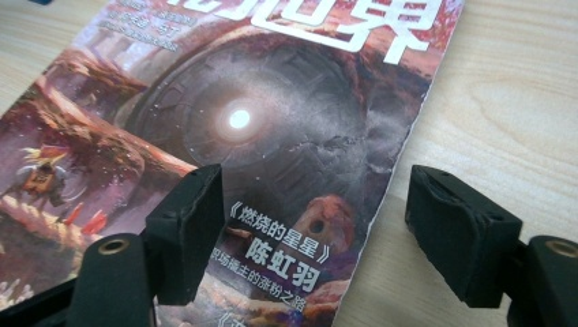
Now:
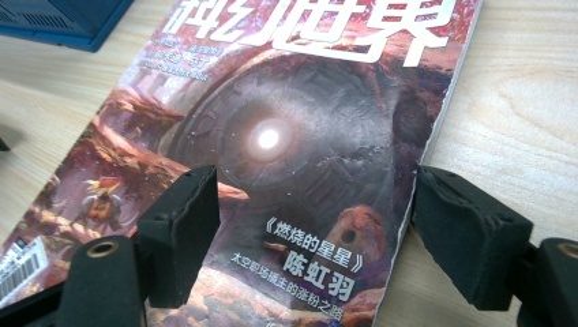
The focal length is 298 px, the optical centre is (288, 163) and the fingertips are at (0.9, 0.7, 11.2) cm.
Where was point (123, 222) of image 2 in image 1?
[67, 198]
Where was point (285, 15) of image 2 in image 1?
out of view
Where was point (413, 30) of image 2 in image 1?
[396, 28]
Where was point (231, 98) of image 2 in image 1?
[201, 73]
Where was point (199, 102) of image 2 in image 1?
[166, 73]
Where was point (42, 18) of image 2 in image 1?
out of view
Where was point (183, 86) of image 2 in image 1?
[149, 54]
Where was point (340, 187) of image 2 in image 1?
[311, 175]
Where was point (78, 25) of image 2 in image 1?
out of view
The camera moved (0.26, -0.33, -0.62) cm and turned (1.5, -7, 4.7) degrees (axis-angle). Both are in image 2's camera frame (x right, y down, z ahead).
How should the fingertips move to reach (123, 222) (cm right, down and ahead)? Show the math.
Same point in image 1: (67, 198)
Lens distortion: small
Without the rotation = (67, 198) rotated by (-1.5, 7, -4.7) degrees = (122, 218)
Shift in y = 218 - 222 = -4 px, too small to triangulate
Depth by eye ~ 14.0 cm
Right of the camera = (x - centre x) * depth / focal length = (123 - 288) * 14.0 / 298 = -7.8 cm
Down from the camera = (y - centre y) * depth / focal length = (222 - 163) * 14.0 / 298 = 2.8 cm
Offset = (right, down, depth) - fingertips = (-7.8, 2.8, 14.0) - (0.9, 0.7, 11.2) = (-8.7, 2.1, 2.8) cm
If I closed now, would that point be between the fingertips? no
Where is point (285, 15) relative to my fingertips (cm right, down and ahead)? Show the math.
Same point in image 1: out of view, so can't triangulate
Depth by eye ~ 17.2 cm
Right of the camera = (x - centre x) * depth / focal length = (285 - 288) * 17.2 / 298 = -0.2 cm
Down from the camera = (y - centre y) * depth / focal length = (15 - 163) * 17.2 / 298 = -8.5 cm
Offset = (right, down, depth) - fingertips = (-0.2, -8.5, 17.2) - (0.9, 0.7, 11.2) = (-1.1, -9.2, 6.0) cm
If I closed now, would that point be between the fingertips? no
